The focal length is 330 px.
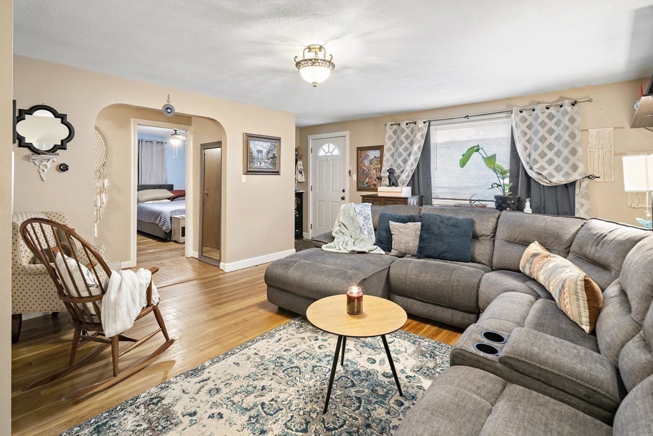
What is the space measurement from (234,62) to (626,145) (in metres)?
4.26

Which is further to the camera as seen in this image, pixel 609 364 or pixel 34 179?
pixel 34 179

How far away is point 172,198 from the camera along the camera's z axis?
28.3 ft

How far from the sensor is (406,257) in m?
3.39

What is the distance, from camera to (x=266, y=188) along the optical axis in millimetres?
5199

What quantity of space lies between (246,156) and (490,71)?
127 inches

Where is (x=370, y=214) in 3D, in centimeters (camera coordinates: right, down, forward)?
(52, -4, 398)

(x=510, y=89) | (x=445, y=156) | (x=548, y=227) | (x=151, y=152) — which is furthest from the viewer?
(x=151, y=152)

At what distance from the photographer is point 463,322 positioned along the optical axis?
274 centimetres

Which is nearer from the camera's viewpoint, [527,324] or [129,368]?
[527,324]

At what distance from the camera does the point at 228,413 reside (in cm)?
180

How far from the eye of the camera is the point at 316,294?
2.85 metres

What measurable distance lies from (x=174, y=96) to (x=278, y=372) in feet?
11.2

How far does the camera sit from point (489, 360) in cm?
144

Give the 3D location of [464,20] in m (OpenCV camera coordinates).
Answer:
(0.95, -1.36, 2.30)

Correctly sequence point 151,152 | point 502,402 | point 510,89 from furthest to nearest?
point 151,152 → point 510,89 → point 502,402

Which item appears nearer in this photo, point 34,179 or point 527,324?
point 527,324

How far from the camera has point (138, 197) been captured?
8.28m

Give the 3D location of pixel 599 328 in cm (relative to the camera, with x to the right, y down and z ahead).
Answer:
(138, 56, 168)

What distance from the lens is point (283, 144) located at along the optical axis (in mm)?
5398

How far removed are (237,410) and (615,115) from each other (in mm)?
4719

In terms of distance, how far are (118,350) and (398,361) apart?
77.1 inches

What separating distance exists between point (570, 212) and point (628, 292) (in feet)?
9.43
